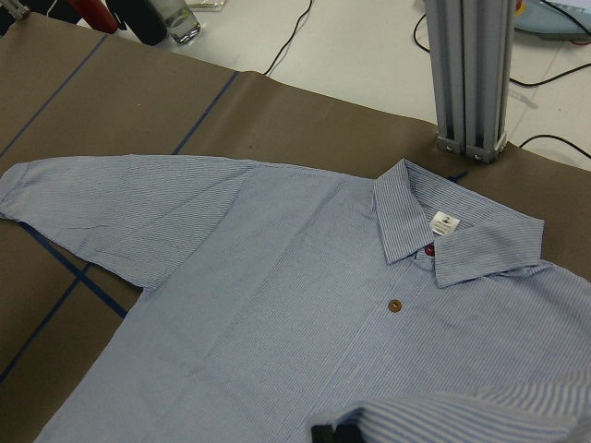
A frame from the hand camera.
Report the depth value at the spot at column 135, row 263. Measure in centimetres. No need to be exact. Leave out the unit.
59
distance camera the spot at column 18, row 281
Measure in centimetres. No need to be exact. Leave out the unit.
66
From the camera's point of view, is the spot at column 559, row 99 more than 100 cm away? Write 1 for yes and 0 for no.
0
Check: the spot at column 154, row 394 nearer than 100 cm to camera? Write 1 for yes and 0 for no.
1
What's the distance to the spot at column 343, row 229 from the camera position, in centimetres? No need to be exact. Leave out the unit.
50
